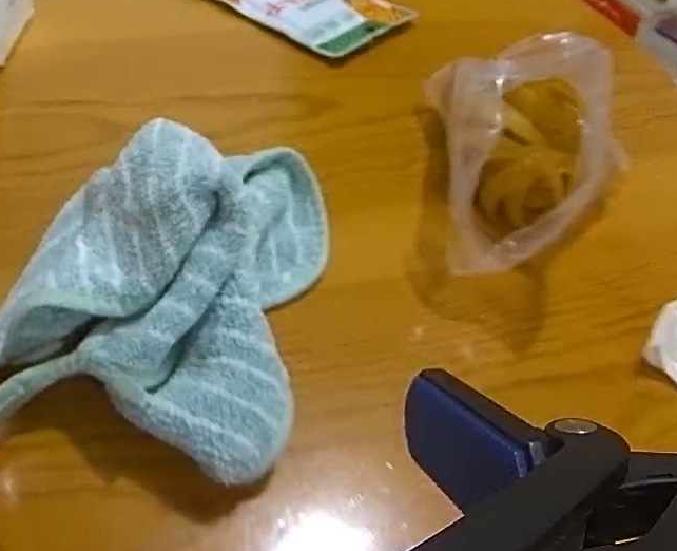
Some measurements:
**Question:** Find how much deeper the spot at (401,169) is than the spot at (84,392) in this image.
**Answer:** 13.8cm.

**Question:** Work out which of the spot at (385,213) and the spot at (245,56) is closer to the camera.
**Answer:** The spot at (385,213).

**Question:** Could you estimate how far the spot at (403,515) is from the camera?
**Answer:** 30.2cm.

